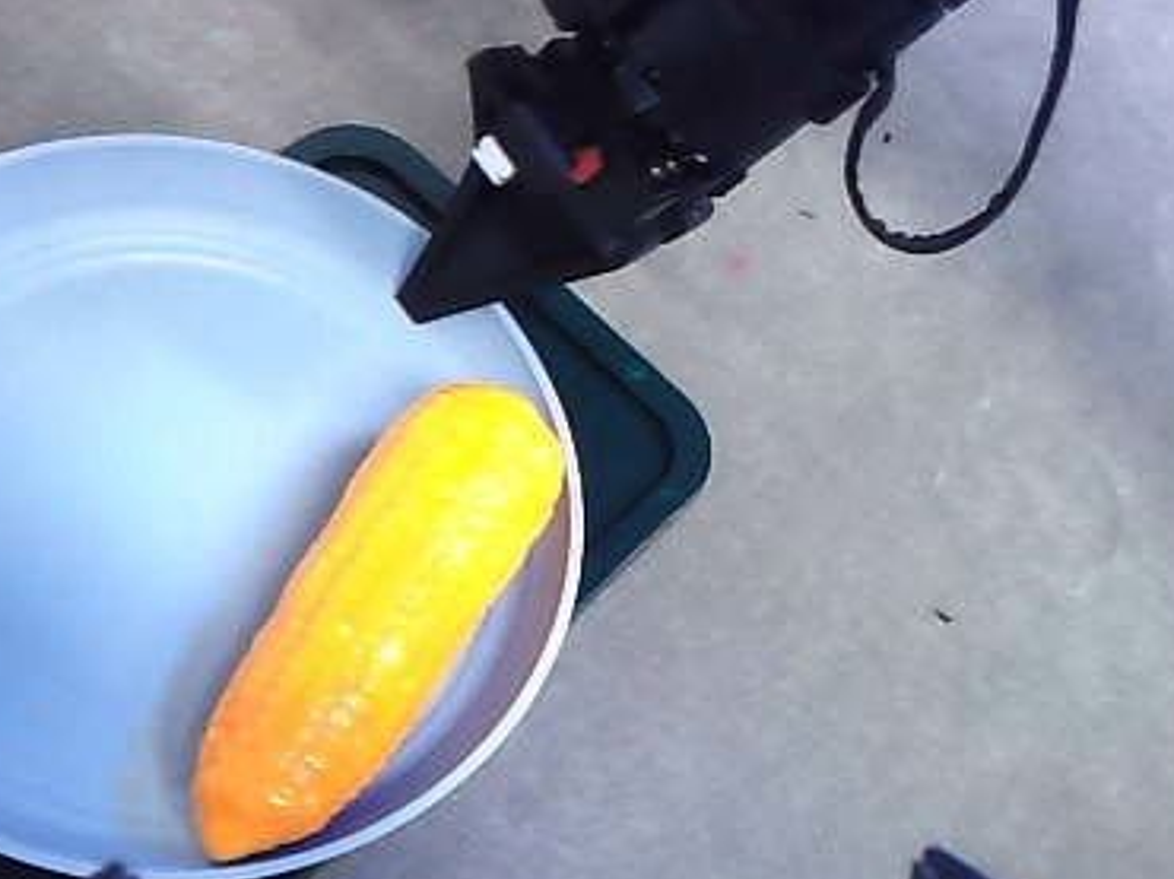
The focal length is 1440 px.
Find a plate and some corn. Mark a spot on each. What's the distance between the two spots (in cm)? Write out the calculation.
Plate: pixel (58, 414), depth ≈ 38.4 cm
Corn: pixel (448, 502), depth ≈ 34.9 cm
Gap across the image ≈ 10.9 cm
Depth gap = 38.4 - 34.9 = 3.5 cm
Total distance = sqrt(gap across the image^2 + depth gap^2) = sqrt(10.9^2 + 3.5^2) = 11.4 cm
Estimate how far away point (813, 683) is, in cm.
41.4
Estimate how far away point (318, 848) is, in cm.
32.5
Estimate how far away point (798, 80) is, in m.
0.321
